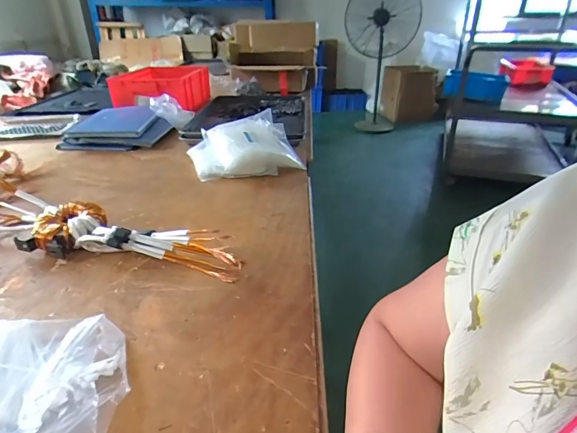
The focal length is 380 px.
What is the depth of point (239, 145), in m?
1.001
